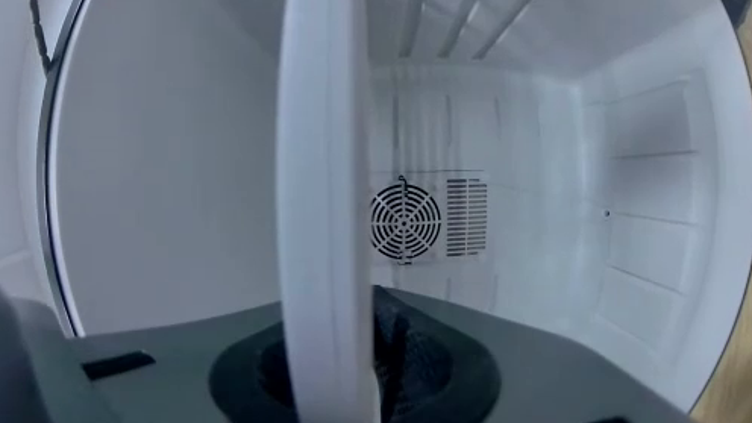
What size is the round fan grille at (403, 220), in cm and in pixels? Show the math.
Physical size ≈ 8.0 cm
Opposite edges: (377, 247), (429, 195)
Apparent size = √((429 − 377)² + (247 − 195)²) = 74 px
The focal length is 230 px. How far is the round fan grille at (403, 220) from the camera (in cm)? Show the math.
Depth = focal length × physical size ÷ apparent size = 230 × 8.0 ÷ 74 = 24.9 cm
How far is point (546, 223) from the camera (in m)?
0.239
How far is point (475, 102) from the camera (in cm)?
23.6
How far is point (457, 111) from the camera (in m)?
0.237
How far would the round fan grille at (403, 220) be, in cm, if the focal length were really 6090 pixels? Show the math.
Depth = focal length × physical size ÷ apparent size = 6090 × 8.0 ÷ 74 = 658.4 cm
